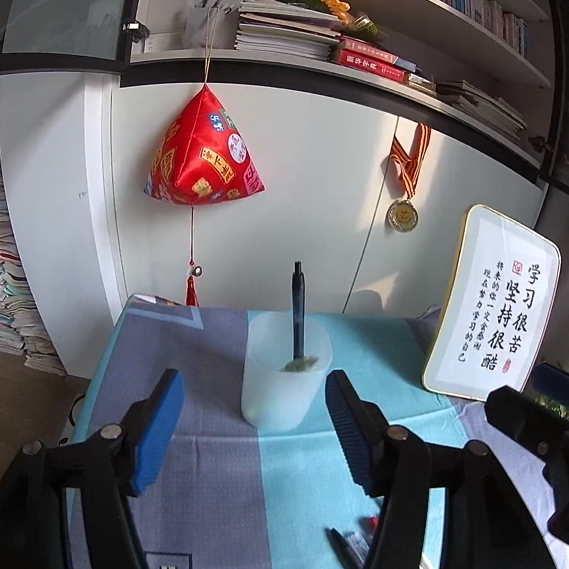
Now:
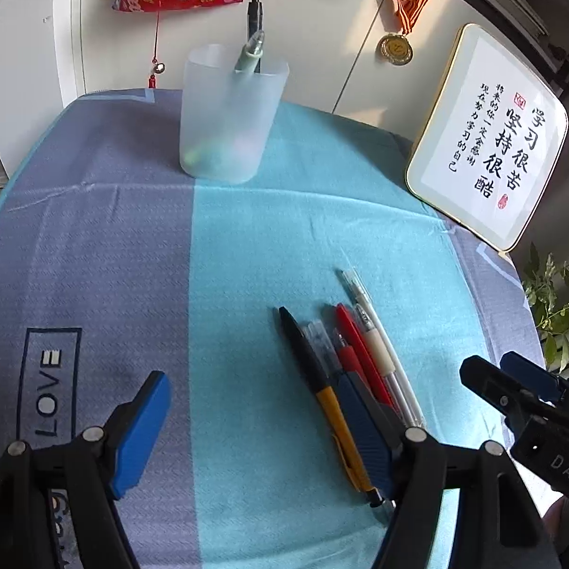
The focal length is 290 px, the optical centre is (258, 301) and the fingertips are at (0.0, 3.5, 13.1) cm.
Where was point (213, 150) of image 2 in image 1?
[270, 410]
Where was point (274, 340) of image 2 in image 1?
[328, 549]
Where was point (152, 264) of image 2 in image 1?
[237, 508]
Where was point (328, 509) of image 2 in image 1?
out of view
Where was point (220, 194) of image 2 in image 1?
[278, 443]
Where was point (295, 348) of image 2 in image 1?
[343, 553]
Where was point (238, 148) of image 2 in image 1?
[289, 407]
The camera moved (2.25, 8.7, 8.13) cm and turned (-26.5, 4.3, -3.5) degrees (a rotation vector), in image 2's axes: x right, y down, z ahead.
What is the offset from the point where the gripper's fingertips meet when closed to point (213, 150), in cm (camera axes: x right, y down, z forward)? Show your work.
In image 1: (270, 410)
Lens distortion: too large to triangulate
Depth ≈ 18.5 cm
Right of the camera ≈ -3.3 cm
Down from the camera ≈ -10.8 cm
Offset = (right, down, depth) - fingertips = (-3.3, -10.8, 18.5) - (0.0, 3.5, 13.1) = (-3.3, -14.3, 5.4) cm
Between the fingers? no
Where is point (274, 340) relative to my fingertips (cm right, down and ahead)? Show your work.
In image 1: (328, 549)
Lens distortion: too large to triangulate
Depth ≈ 16.4 cm
Right of the camera = (x - centre x) * depth / focal length = (274 - 258) * 16.4 / 290 = 0.9 cm
Down from the camera = (y - centre y) * depth / focal length = (340 - 301) * 16.4 / 290 = 2.2 cm
Offset = (right, down, depth) - fingertips = (0.9, 2.2, 16.4) - (0.0, 3.5, 13.1) = (0.9, -1.3, 3.3) cm
Between the fingers? no
